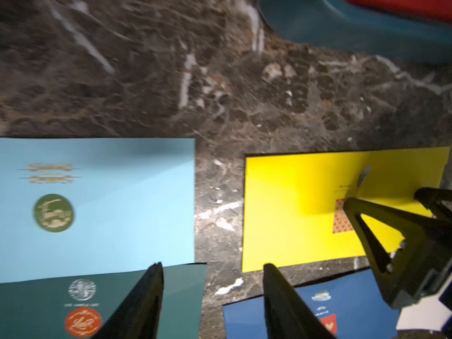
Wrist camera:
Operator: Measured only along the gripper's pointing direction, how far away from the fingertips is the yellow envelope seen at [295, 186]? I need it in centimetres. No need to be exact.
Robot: 9 cm
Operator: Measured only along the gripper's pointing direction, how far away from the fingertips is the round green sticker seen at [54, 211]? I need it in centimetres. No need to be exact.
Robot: 6 cm
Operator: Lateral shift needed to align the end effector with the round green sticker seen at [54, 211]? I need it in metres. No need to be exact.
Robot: left by 0.12 m
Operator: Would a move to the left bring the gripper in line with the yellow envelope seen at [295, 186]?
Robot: no
